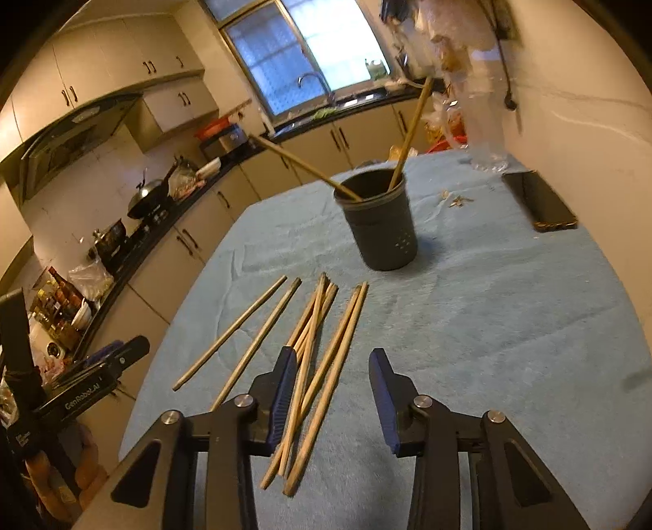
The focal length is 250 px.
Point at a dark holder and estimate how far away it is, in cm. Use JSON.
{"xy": [381, 223], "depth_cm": 24.3}
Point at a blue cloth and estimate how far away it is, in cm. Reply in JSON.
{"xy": [517, 321], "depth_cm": 18.1}
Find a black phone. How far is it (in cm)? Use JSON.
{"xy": [524, 188], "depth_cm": 27.8}
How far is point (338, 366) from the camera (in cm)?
22.6
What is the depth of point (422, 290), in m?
0.251
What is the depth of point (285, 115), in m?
1.720
